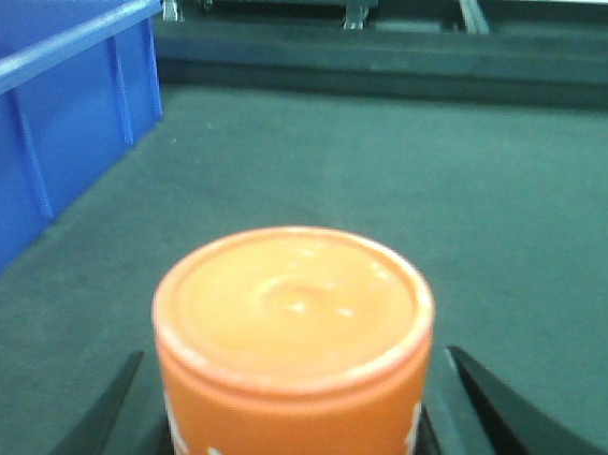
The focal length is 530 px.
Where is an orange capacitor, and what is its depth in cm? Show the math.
Position in the image: (293, 329)
Endpoints: (161, 370), (424, 370)
Apparent size = 424 - 161 = 263 px
Physical size ≈ 3.9 cm
Distance = focal length * physical size / apparent size = 530 * 3.9 / 263 = 7.9 cm
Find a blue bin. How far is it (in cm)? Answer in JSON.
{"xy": [53, 85], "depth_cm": 52.9}
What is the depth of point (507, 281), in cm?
49.1
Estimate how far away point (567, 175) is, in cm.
65.7
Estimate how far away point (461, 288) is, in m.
0.484
